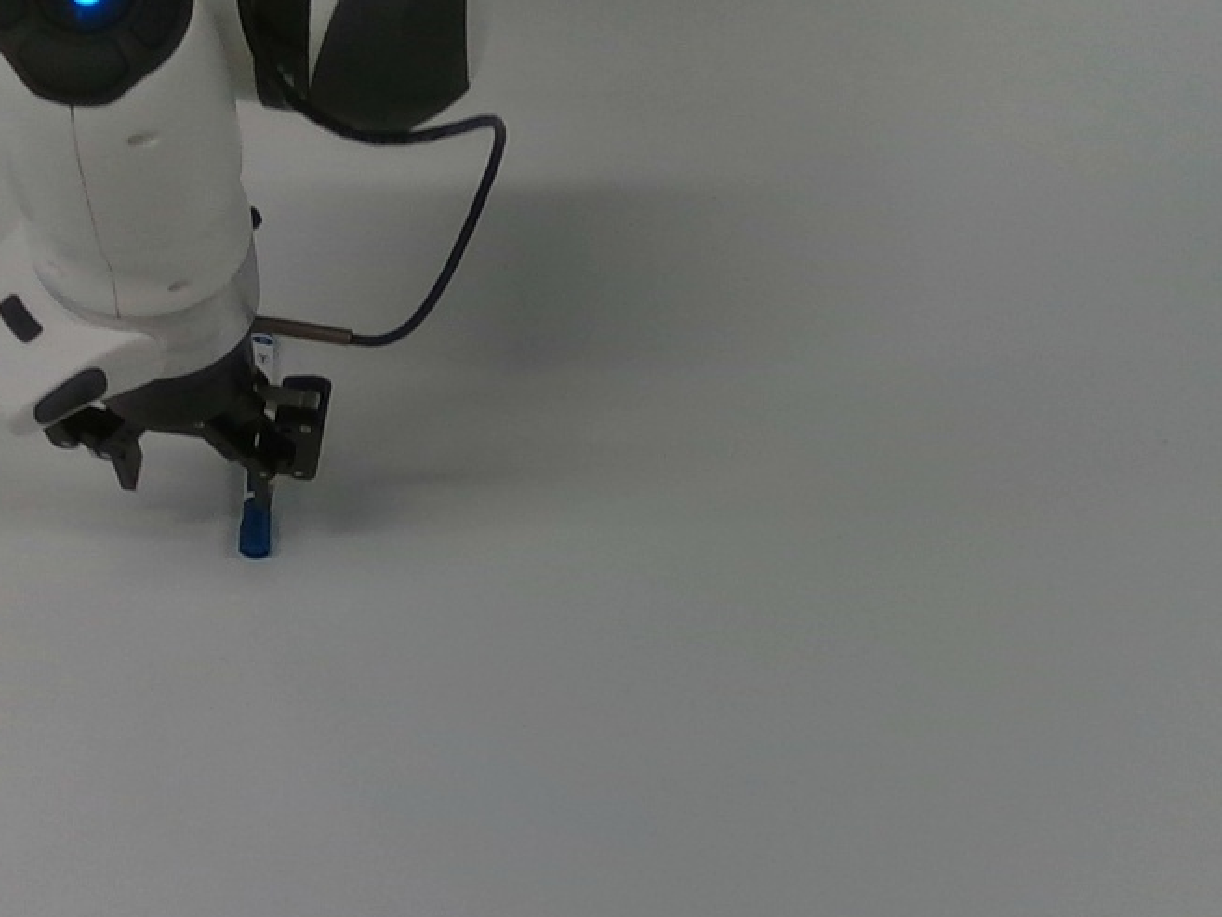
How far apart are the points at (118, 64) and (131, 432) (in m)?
0.273
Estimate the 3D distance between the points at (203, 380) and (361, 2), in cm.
18.2
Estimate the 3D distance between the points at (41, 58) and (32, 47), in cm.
0.5
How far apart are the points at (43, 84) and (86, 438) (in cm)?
29.9
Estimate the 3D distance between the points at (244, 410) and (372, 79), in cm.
19.5
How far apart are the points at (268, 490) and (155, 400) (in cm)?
14.1
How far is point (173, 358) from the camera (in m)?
0.677
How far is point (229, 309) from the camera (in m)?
0.674
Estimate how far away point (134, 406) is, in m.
0.727
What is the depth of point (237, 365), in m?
0.731
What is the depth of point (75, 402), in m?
0.670
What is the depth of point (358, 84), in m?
0.638
